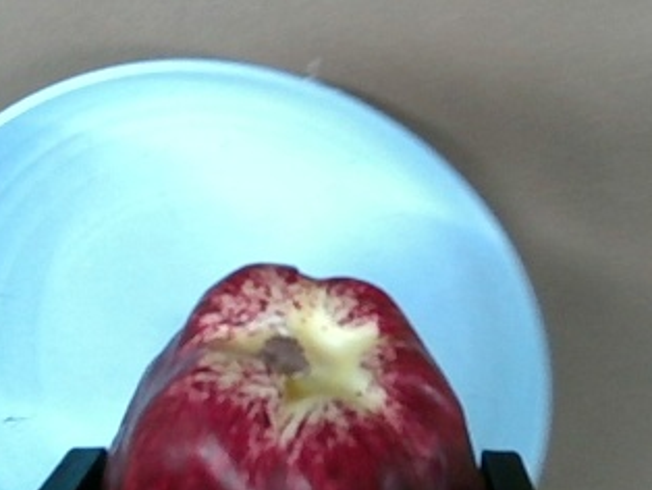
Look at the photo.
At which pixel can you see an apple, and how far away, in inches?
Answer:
x=291, y=478, 4.1in
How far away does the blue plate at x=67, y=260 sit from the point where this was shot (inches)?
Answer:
9.7in
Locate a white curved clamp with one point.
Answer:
This photo doesn't show any white curved clamp.
